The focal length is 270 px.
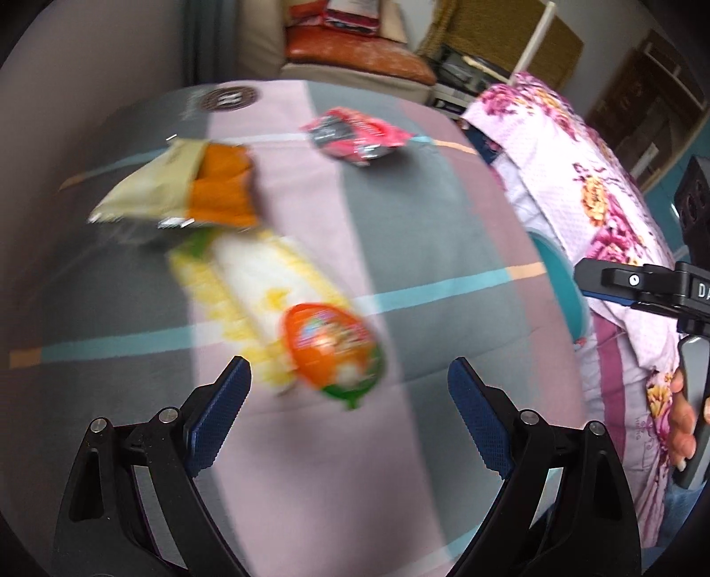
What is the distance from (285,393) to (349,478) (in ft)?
0.224

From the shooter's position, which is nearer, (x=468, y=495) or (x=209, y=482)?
(x=209, y=482)

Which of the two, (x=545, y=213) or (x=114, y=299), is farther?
(x=545, y=213)

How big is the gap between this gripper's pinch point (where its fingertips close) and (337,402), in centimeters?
4.8

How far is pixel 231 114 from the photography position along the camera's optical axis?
26.4 cm

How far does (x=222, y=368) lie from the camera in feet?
0.501

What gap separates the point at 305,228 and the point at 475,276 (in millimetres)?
158

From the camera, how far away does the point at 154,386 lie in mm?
134

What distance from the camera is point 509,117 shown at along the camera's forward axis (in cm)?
55.0

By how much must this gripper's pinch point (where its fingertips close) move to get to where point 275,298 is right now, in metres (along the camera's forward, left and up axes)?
(0.036, 0.044, 0.029)

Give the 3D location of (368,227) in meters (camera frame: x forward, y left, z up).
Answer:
(0.230, -0.018, 0.053)

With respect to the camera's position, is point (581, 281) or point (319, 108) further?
point (319, 108)

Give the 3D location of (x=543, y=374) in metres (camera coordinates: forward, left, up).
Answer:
(0.211, -0.196, -0.085)

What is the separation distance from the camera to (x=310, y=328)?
15.1 cm

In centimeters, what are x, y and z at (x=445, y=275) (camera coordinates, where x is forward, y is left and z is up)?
(22.6, -8.5, 1.2)

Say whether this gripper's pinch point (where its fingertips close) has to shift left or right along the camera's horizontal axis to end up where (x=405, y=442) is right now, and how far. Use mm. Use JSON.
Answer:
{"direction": "right", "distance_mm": 39}

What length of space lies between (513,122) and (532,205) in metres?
0.245

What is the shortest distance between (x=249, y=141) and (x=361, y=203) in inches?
5.55

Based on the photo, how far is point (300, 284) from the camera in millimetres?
172

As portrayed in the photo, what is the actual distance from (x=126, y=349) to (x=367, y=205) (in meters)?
0.230

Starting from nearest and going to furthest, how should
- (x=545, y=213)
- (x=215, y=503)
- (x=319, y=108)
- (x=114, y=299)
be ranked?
(x=215, y=503), (x=114, y=299), (x=319, y=108), (x=545, y=213)

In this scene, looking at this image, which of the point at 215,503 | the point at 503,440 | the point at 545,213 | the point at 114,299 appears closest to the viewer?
the point at 503,440

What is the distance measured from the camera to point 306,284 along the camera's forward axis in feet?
0.568

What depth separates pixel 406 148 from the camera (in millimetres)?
300

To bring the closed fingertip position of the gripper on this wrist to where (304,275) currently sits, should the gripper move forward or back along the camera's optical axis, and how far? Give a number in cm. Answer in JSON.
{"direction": "forward", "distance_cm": 4.5}

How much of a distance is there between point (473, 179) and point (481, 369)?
0.810 ft

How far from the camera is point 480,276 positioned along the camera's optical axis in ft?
0.777
